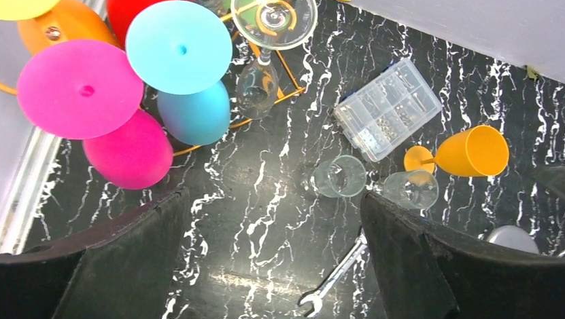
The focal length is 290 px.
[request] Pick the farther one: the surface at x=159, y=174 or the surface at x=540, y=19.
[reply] The surface at x=540, y=19.
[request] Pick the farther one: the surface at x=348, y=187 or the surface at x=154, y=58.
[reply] The surface at x=348, y=187.
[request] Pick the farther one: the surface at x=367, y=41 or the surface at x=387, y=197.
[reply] The surface at x=367, y=41.
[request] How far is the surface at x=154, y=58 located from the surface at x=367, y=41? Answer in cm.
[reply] 55.2 cm.
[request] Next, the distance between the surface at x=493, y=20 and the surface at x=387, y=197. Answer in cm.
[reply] 44.4 cm.
